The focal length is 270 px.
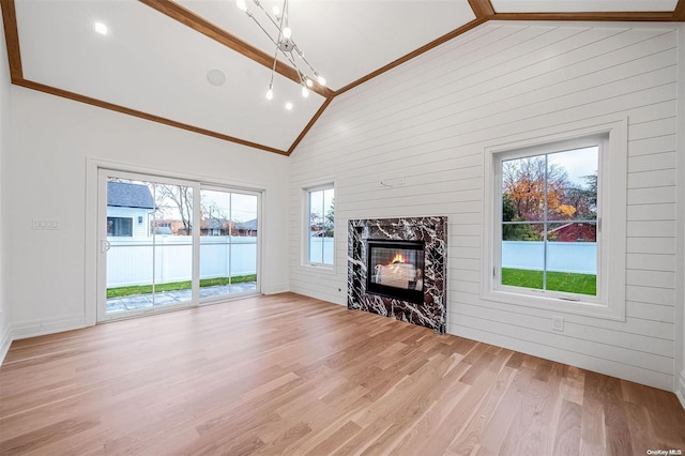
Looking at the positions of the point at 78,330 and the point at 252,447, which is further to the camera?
the point at 78,330

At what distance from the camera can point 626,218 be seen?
85.4 inches

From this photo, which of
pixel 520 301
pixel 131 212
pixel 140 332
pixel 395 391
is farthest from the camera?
pixel 131 212

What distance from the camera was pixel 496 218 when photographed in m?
2.90

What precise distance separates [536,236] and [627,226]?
25.1 inches

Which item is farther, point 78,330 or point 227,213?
point 227,213

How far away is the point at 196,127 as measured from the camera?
4.13 metres

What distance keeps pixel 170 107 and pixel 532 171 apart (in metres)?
4.52

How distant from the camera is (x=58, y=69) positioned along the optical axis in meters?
2.92

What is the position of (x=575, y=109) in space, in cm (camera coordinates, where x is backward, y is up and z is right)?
(-239, 104, 205)

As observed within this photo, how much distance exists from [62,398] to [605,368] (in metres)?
4.09

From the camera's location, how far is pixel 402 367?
232 cm

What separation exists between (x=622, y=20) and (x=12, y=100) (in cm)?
583

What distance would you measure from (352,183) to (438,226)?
1601 millimetres

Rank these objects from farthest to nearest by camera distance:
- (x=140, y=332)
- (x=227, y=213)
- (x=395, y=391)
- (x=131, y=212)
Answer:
(x=227, y=213) → (x=131, y=212) → (x=140, y=332) → (x=395, y=391)

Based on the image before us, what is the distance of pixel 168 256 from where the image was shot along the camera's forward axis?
3.99 metres

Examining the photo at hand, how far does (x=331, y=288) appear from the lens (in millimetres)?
4527

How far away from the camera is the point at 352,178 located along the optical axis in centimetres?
426

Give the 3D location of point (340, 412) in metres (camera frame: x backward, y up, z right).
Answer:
(-1.73, -1.18, -0.01)

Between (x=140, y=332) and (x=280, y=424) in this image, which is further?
(x=140, y=332)

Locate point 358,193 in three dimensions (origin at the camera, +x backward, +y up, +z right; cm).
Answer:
(-418, 54, 24)

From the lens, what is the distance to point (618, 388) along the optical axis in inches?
80.4

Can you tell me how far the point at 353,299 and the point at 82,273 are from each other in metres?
3.44
